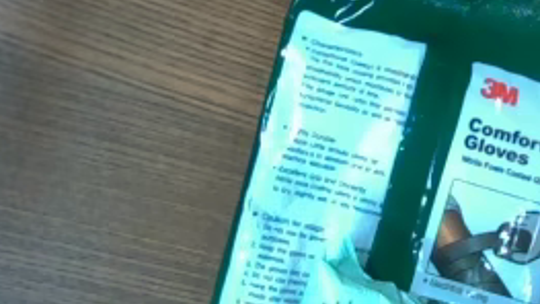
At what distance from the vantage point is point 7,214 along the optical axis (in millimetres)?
260

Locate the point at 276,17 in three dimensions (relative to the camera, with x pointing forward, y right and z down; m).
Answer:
(0.264, 0.003, -0.053)

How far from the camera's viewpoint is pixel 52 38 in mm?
261

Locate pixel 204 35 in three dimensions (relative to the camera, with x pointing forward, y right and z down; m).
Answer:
(0.263, -0.024, -0.045)

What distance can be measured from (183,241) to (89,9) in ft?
0.310

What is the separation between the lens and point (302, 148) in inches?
9.80

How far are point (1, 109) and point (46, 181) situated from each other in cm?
3.1

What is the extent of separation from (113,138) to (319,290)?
95 mm

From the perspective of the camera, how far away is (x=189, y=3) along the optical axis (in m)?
0.263

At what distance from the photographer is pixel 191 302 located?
262mm

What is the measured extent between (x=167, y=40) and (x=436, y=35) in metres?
0.104

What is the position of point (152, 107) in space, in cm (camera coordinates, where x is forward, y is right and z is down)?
(26.2, -4.3, -1.7)

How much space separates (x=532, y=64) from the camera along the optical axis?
0.837 ft

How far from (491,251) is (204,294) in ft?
0.363

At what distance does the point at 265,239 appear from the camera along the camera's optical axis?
248 millimetres

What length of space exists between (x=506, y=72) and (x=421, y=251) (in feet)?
0.254

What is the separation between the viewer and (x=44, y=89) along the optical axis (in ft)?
0.855

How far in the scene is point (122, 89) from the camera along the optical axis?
262 millimetres
